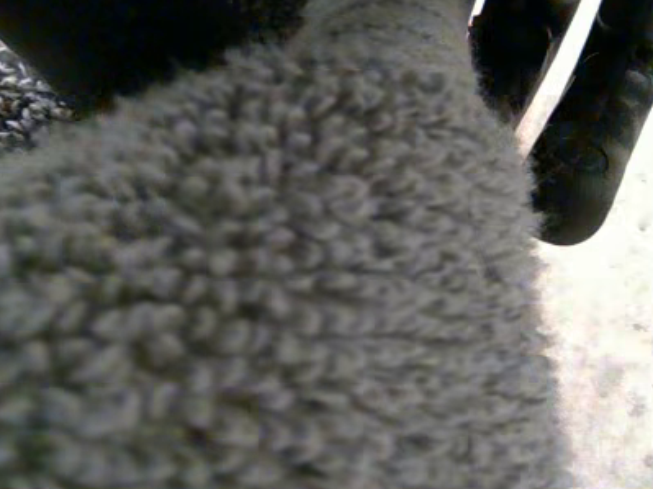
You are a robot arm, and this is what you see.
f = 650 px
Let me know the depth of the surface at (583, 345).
Depth: 0.597 metres.
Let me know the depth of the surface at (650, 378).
Depth: 0.566 metres.
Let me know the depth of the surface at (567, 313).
Depth: 0.611 metres.
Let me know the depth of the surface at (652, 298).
Depth: 0.583 metres.
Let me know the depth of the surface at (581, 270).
Depth: 0.616 metres.
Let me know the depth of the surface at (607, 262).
Depth: 0.608 metres.
